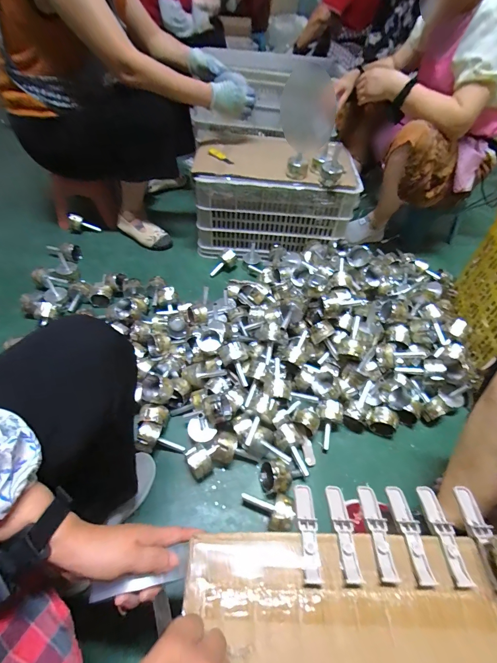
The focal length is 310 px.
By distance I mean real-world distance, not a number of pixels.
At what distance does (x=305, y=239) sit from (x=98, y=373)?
33.87 inches

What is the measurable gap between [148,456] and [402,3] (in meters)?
1.811

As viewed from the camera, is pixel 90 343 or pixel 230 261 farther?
pixel 230 261

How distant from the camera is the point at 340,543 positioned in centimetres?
34.5

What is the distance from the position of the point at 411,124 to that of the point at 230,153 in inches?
21.86

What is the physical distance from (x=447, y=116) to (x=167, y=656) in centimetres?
117.2

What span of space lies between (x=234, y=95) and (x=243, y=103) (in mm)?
47

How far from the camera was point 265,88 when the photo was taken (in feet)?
4.197

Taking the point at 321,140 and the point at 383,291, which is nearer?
the point at 383,291

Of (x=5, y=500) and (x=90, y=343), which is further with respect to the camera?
(x=90, y=343)

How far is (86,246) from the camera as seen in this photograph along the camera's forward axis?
1.147 meters

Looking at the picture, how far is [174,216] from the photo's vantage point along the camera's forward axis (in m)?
1.341

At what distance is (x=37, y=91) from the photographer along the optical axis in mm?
906

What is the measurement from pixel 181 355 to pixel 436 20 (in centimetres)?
115.1

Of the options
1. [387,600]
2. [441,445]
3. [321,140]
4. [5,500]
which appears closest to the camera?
[5,500]

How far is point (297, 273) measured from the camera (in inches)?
36.22

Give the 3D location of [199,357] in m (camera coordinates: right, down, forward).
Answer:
(-0.129, 0.068, 0.810)

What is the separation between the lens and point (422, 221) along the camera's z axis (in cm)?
137.5

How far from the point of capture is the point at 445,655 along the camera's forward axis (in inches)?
11.75

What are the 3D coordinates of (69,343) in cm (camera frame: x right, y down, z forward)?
(-22.9, 1.6, 39.3)

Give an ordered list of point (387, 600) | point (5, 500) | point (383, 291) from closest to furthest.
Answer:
point (5, 500) → point (387, 600) → point (383, 291)

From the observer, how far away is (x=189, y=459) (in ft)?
2.096

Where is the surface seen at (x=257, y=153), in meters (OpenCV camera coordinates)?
(0.029, -0.613, 1.063)
